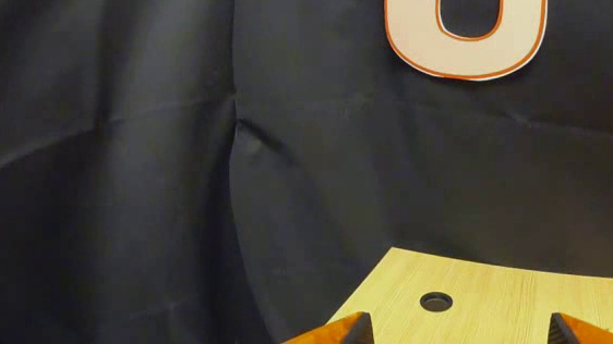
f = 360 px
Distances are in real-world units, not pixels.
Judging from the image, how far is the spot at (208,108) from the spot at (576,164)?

Approximately 65.5 cm.

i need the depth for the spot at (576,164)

I'd estimate 40.9 cm.

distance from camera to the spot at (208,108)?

I'd estimate 64.9 cm.

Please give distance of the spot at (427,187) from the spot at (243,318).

Around 53.5 cm, point to point.

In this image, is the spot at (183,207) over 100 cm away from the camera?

Nope

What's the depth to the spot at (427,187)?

Around 60.8 cm.

